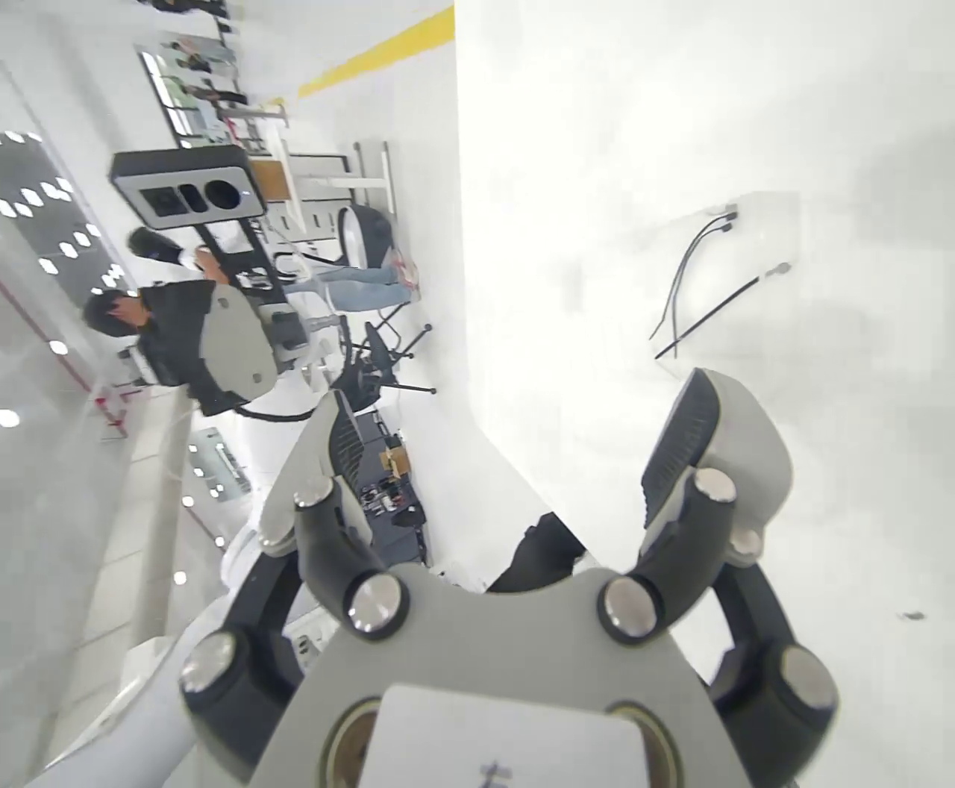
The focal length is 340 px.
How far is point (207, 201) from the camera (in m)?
0.21
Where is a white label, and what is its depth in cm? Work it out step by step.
Position in the image: (433, 737)
Edges: (372, 736), (640, 736)
Apparent size = 640 - 372 = 268 px
Real size ≈ 3.7 cm
Depth = focal length * real size / apparent size = 340 * 3.7 / 268 = 4.7 cm
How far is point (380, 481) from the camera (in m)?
4.76
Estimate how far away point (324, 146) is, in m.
3.38
